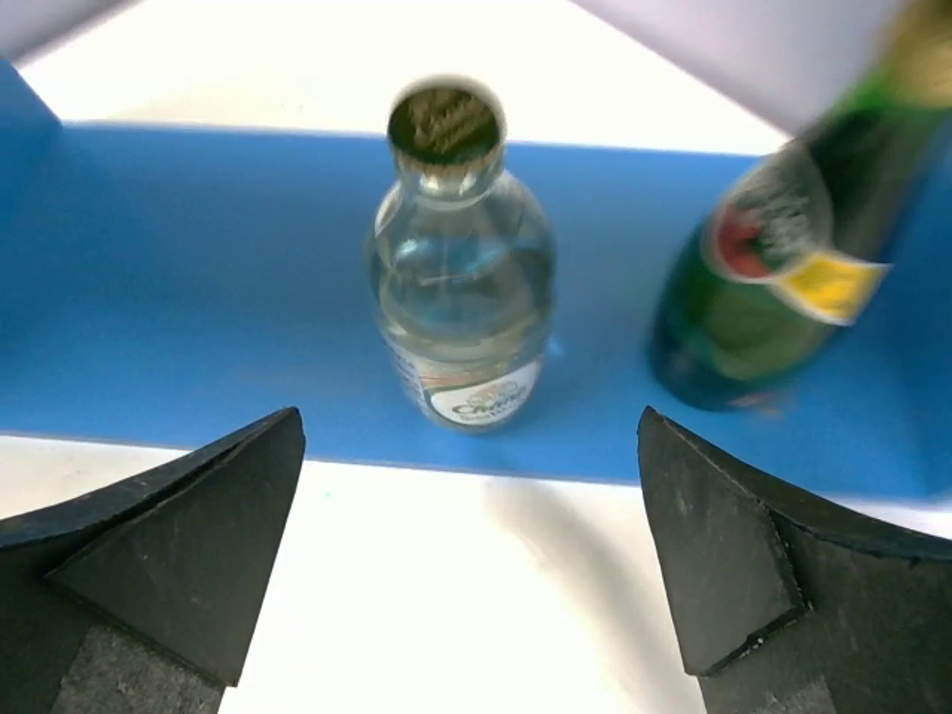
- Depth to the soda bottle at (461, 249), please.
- 16.3 cm.
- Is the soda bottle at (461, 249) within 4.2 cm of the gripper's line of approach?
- Yes.
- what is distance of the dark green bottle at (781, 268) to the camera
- 18.1 cm.
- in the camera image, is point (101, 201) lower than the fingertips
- No.
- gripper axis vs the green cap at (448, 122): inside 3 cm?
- No.
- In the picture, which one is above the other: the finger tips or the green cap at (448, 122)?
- The green cap at (448, 122).
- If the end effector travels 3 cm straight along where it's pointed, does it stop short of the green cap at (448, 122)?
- Yes.
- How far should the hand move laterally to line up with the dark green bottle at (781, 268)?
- Right 9.7 cm.
